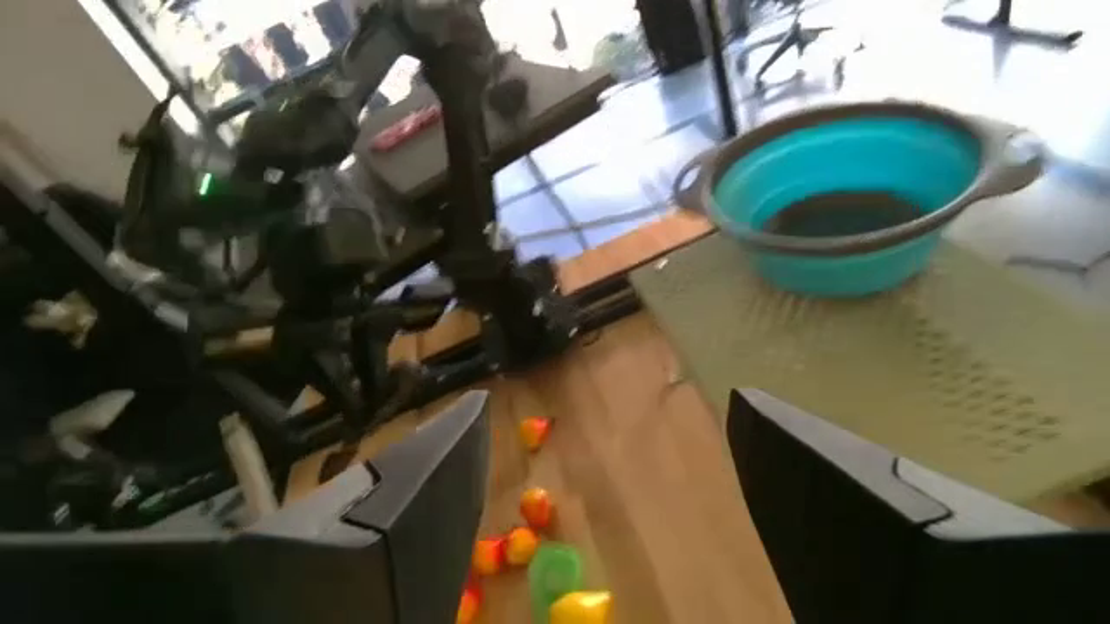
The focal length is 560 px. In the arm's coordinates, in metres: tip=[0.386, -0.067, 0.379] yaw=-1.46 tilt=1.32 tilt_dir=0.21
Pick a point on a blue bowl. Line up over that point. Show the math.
Blue bowl: pixel (923, 155)
Where the gripper would land: below the picture
Error right in the picture ≈ 0.224 m
Error up in the picture ≈ 0.347 m
Picture right, in the arm's axes = (cos(yaw), sin(yaw)) = (cos(-1.46), sin(-1.46)) = (0.111, -0.994)
Picture up, in the arm's axes = (-sin(yaw), cos(yaw)) = (0.994, 0.111)
Move = error right × picture right + error up × picture up = 0.224 × (0.111, -0.994) + 0.347 × (0.994, 0.111) = (0.370, -0.184) m
Goal = tip + move = (0.386, -0.067) + (0.370, -0.184) = (0.756, -0.251) m
Distance to move = √(0.370² + (-0.184)²) = 0.413 m
Lined up to begin with (within 0.02 m)? 0.413 ≥ 0.02, so no
